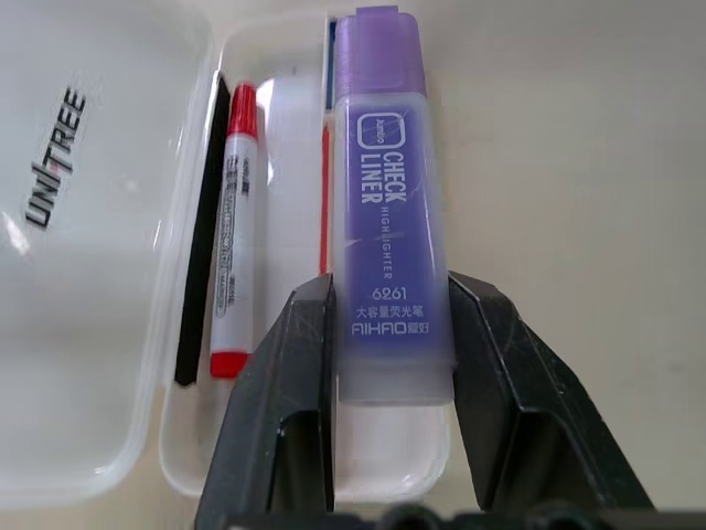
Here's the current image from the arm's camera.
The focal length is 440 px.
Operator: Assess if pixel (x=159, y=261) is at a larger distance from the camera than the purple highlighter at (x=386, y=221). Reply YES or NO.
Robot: YES.
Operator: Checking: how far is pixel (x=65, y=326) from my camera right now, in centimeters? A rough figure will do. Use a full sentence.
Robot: The camera sees pixel (x=65, y=326) at a depth of 13 cm.
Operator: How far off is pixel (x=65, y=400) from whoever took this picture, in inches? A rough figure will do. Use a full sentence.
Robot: Pixel (x=65, y=400) is at a depth of 5 in.
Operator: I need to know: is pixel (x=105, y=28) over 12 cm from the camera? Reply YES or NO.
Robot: YES.
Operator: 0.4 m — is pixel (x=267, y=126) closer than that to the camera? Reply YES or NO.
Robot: YES.
